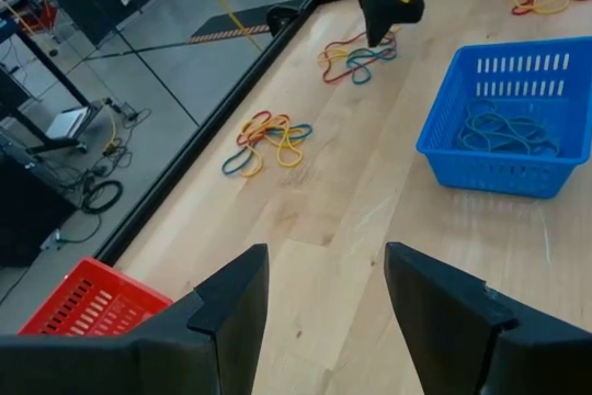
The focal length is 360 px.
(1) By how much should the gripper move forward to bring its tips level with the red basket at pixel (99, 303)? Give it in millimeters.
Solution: 215 millimeters
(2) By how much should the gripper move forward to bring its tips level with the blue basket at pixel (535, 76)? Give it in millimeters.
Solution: 259 millimeters
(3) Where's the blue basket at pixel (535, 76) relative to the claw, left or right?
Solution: right
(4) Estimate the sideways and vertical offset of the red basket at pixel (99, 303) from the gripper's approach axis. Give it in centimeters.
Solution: 21.3 centimeters left and 17.3 centimeters down
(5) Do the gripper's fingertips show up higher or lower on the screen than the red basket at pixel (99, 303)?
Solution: higher
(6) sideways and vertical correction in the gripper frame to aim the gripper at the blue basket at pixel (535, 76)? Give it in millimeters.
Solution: 221 millimeters right and 53 millimeters up
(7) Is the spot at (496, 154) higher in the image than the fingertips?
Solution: yes
